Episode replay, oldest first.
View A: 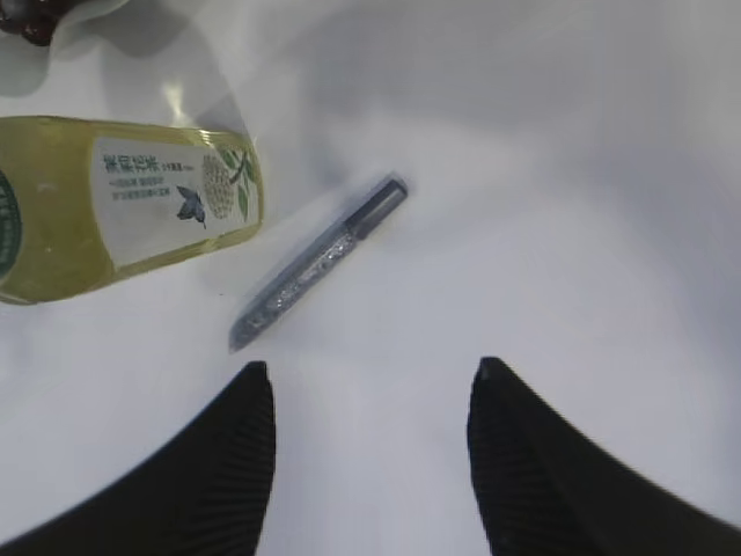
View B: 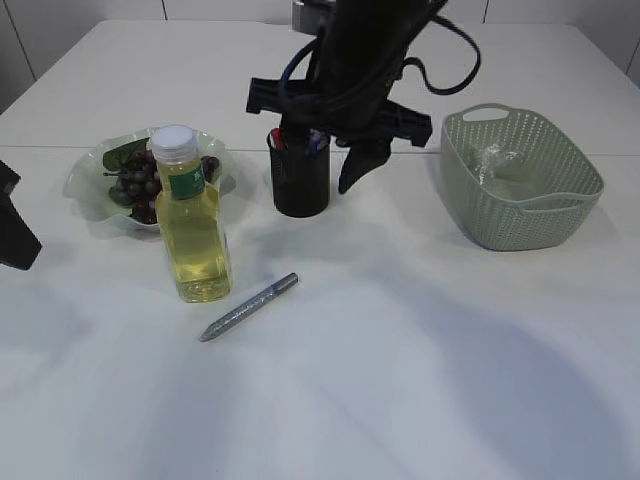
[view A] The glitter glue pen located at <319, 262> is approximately 18 mm in width.
